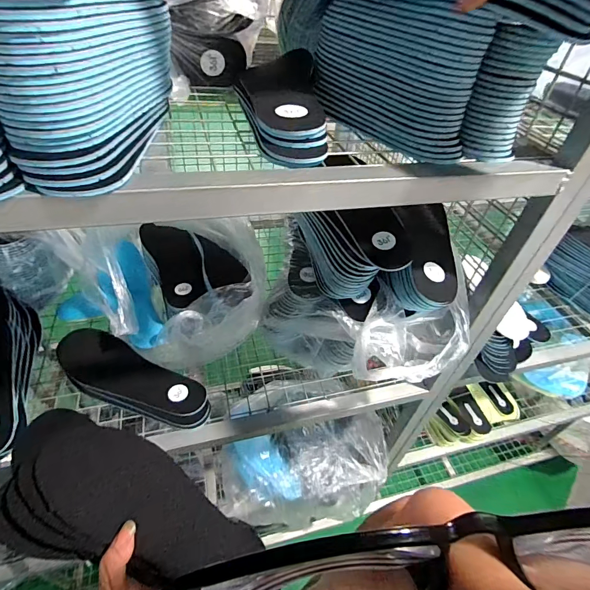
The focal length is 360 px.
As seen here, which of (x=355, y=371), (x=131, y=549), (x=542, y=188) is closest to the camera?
(x=131, y=549)

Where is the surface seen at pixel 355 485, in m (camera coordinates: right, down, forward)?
(0.130, 0.411, 0.780)

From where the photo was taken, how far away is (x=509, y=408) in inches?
37.22

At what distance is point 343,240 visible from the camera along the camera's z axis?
1.434ft

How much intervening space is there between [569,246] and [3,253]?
3.414ft

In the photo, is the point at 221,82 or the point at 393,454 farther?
the point at 393,454

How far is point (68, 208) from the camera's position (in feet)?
0.764

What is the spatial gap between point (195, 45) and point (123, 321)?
363mm

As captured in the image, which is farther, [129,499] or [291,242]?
[291,242]

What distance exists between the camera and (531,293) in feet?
2.744

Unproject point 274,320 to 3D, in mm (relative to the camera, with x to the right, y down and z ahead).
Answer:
(-30, 37, 527)

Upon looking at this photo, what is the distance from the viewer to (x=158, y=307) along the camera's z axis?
65.2cm

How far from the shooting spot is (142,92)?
10.90 inches

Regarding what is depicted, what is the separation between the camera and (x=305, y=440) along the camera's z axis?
0.765 metres

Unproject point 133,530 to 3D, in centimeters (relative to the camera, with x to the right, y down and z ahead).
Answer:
(-13.5, 19.5, 30.1)

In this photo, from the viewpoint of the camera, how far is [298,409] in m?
0.528

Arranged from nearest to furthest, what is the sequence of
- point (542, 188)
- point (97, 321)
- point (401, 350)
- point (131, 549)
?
point (131, 549) < point (542, 188) < point (401, 350) < point (97, 321)

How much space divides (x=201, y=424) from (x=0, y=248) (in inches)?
15.27

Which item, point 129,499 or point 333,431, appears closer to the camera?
point 129,499

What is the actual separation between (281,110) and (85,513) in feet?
1.239

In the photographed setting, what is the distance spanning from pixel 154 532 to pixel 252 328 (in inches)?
11.19

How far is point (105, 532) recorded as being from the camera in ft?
0.979

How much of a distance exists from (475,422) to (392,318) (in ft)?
1.988
